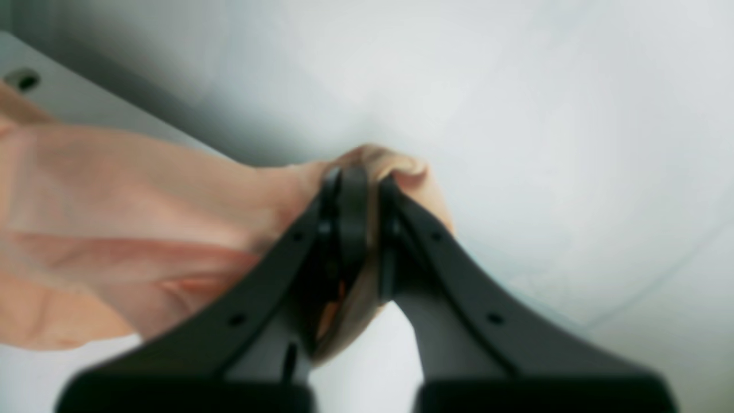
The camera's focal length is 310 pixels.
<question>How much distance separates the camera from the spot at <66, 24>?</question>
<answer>63.5 cm.</answer>
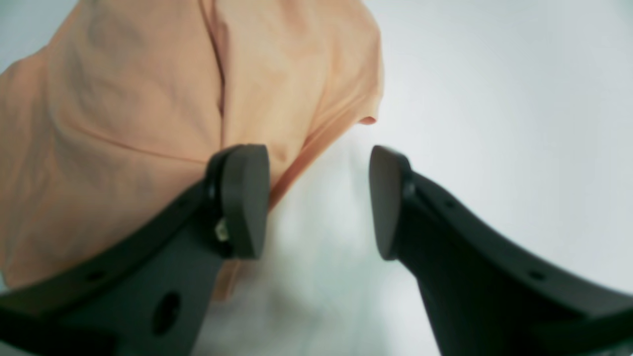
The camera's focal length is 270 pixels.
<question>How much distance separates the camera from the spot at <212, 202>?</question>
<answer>8.3 cm.</answer>
